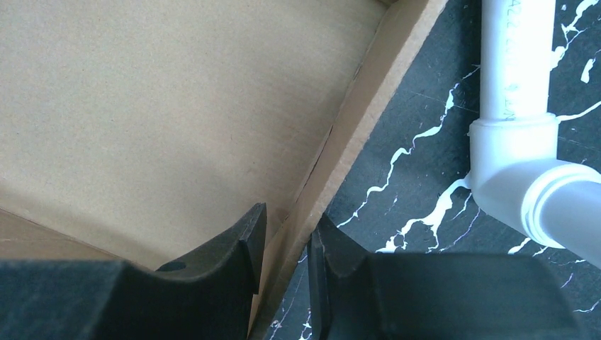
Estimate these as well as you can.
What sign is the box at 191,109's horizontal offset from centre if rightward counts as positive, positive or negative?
Negative
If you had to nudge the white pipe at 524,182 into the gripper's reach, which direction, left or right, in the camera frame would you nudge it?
Left
